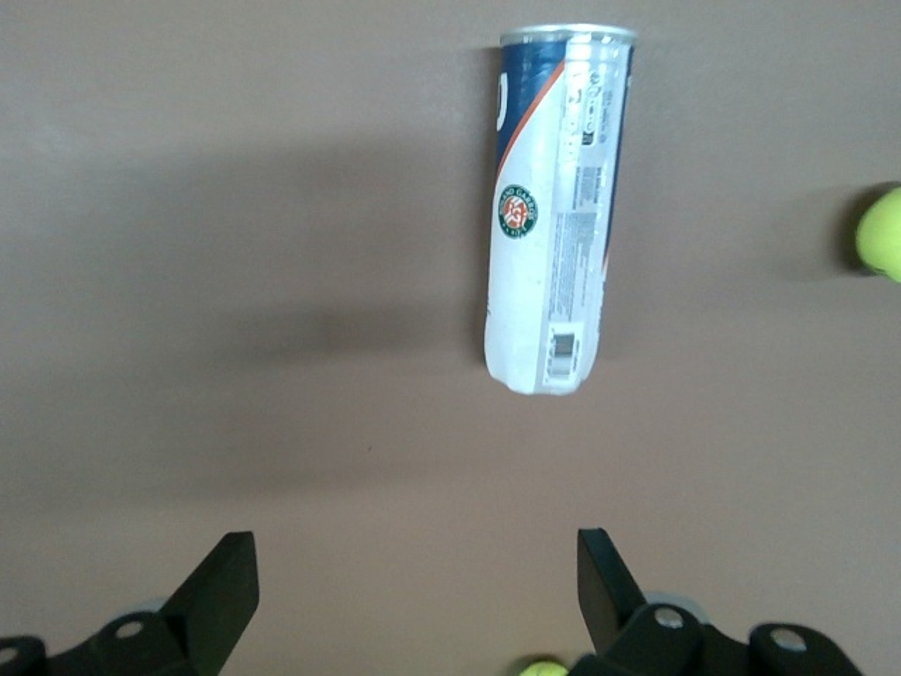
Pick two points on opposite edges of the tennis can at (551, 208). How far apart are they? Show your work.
Physical span: about 6.8 cm
Edge pixels: (492, 205), (611, 212)
Span in pixels = sqrt((611 - 492)^2 + (212 - 205)^2) = 119 px
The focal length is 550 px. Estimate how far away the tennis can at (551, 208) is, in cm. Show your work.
Distance from the camera = focal length * physical span / span in pixels = 550 * 6.8 / 119 = 31.4 cm
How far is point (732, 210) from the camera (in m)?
0.370
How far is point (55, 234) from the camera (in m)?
0.365
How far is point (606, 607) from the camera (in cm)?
12.1
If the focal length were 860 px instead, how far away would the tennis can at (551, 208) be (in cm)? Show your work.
Distance from the camera = focal length * physical span / span in pixels = 860 * 6.8 / 119 = 49.1 cm
